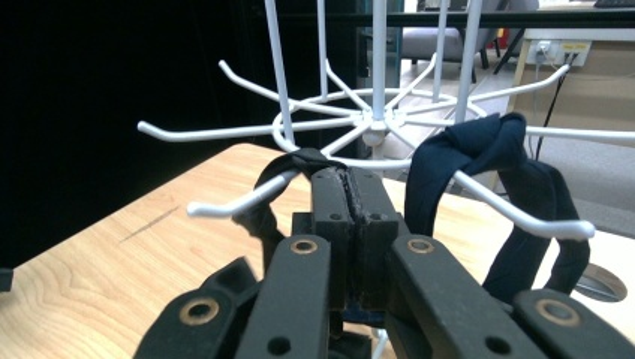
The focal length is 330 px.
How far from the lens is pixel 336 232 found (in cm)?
8.0

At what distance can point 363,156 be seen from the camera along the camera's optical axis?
67.83 inches

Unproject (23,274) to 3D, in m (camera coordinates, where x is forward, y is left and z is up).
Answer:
(0.371, 0.336, -0.109)

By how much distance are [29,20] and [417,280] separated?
111.8 centimetres

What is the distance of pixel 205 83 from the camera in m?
1.292

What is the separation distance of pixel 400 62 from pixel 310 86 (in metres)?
0.766

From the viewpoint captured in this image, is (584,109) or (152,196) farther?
(584,109)

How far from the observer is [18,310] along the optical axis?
1.078 ft

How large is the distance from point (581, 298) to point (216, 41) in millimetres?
1346

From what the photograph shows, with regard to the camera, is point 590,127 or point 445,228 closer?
point 445,228

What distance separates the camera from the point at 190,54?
1.206 meters

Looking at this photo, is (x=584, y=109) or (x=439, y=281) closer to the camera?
(x=439, y=281)

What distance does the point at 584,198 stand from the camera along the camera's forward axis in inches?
55.04

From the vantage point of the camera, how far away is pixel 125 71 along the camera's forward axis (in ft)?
3.347

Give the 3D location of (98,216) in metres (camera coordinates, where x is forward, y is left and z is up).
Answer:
(1.060, 0.716, -0.121)

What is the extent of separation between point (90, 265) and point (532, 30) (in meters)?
1.377

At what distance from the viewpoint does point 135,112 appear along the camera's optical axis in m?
1.083

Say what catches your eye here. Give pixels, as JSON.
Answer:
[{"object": "dark cloth band", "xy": [309, 156]}]
